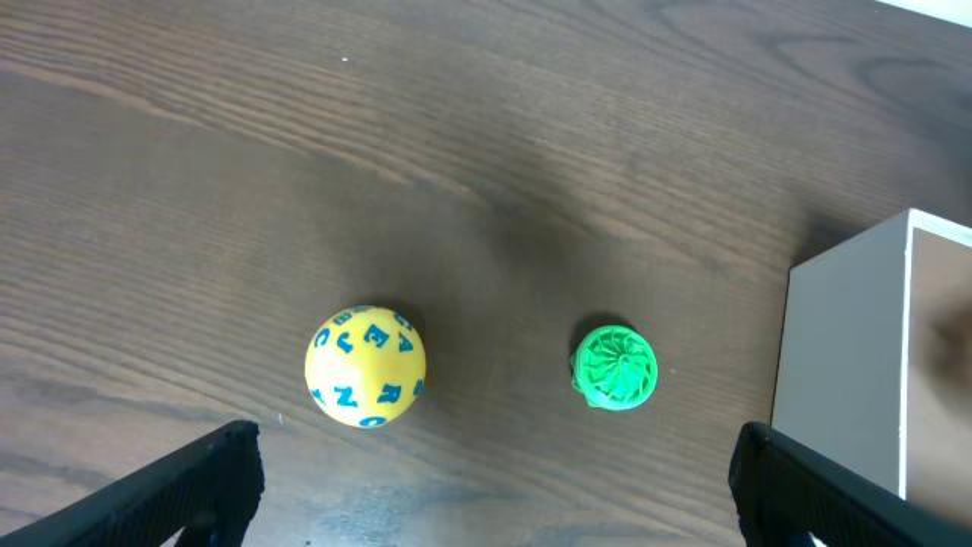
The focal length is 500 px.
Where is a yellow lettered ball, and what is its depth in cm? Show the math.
Pixel: (366, 351)
Endpoints: (365, 306), (365, 427)
Apparent size = 427 - 306 = 121 px
True size: about 6.4 cm
Distance from the camera = focal length * true size / apparent size = 500 * 6.4 / 121 = 26.4 cm
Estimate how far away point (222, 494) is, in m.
0.08
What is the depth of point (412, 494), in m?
0.29
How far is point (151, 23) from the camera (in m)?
0.38
